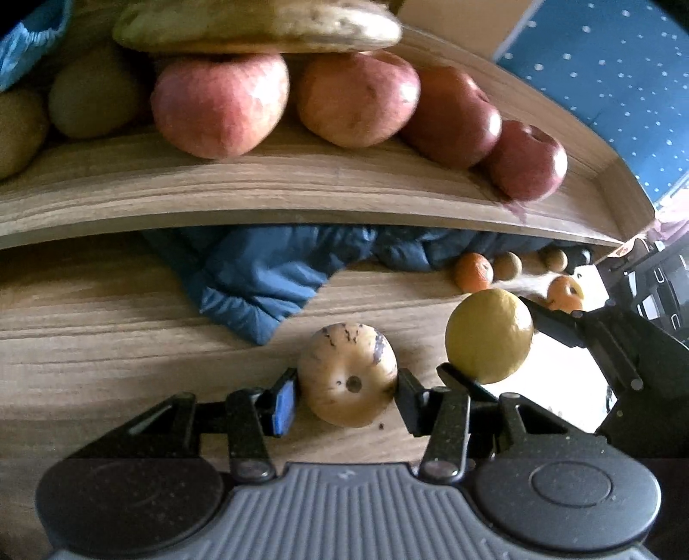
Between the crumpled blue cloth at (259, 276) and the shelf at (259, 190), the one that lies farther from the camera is the crumpled blue cloth.
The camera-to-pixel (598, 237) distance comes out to 27.2 cm.
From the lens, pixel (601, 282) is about 36.1 cm away.
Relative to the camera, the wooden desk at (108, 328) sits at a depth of 14.6 cm.
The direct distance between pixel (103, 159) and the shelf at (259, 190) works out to 8.8 cm.
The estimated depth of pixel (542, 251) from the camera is 31.2 cm.
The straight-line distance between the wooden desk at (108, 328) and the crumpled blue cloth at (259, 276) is 9.9 cm.
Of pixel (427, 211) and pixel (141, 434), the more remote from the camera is pixel (427, 211).
